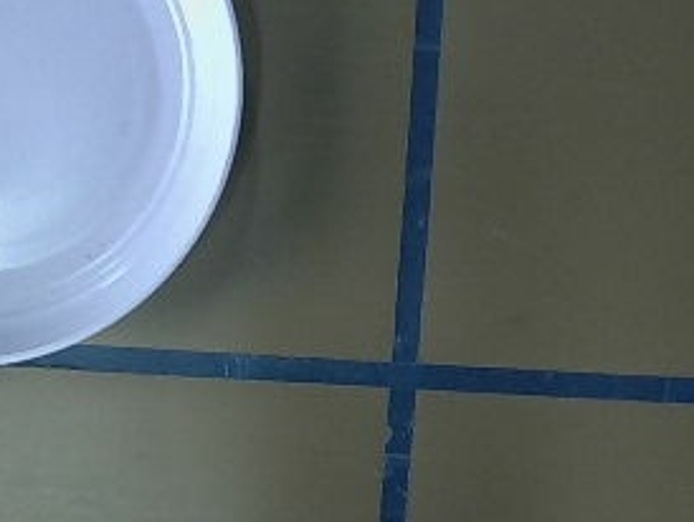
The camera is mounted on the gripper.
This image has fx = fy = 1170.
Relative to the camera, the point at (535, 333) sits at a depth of 449 millimetres.
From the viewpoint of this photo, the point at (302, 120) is 432 millimetres away.
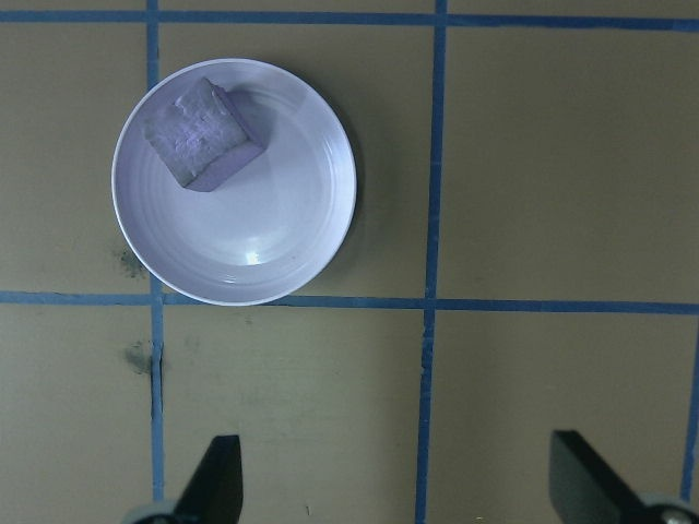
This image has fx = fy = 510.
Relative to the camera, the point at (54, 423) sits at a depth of 456 millimetres.
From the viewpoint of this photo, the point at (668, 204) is 432 millimetres away.
